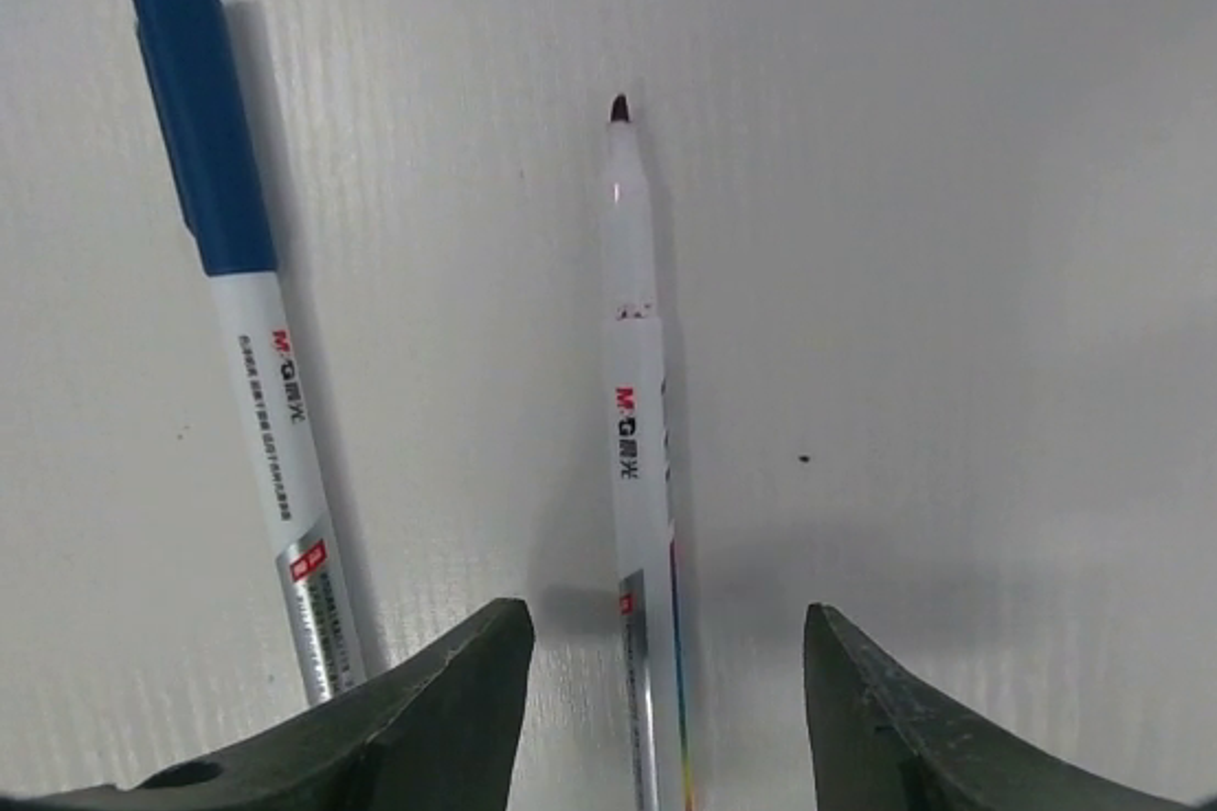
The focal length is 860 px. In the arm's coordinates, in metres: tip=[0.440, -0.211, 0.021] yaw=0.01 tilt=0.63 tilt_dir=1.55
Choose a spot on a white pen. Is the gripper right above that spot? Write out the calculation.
White pen: pixel (646, 565)
Where the gripper would land: (707, 606)
Error right in the image ≈ -0.010 m
Error up in the image ≈ 0.010 m
Image right, in the arm's axes = (cos(yaw), sin(yaw)) = (cos(0.01), sin(0.01)) = (1.000, 0.010)
Image up, in the arm's axes = (-sin(yaw), cos(yaw)) = (-0.010, 1.000)
Move = error right * image right + error up * image up = -0.010 * (1.000, 0.010) + 0.010 * (-0.010, 1.000) = (-0.010, 0.010) m
Target = tip + move = (0.440, -0.211) + (-0.010, 0.010) = (0.430, -0.201) m
Distance to move = sqrt((-0.010)^2 + 0.010^2) = 0.014 m
Lined up (within 0.02 m)? 0.014 < 0.02, so yes
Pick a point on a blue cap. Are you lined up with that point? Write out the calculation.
Blue cap: pixel (183, 31)
Where the gripper would land: (707, 606)
Error right in the image ≈ -0.077 m
Error up in the image ≈ 0.094 m
Image right, in the arm's axes = (cos(yaw), sin(yaw)) = (cos(0.01), sin(0.01)) = (1.000, 0.010)
Image up, in the arm's axes = (-sin(yaw), cos(yaw)) = (-0.010, 1.000)
Move = error right * image right + error up * image up = -0.077 * (1.000, 0.010) + 0.094 * (-0.010, 1.000) = (-0.078, 0.093) m
Target = tip + move = (0.440, -0.211) + (-0.078, 0.093) = (0.362, -0.118) m
Distance to move = sqrt((-0.078)^2 + 0.093^2) = 0.121 m
Lined up (within 0.02 m)? 0.121 >= 0.02, so no
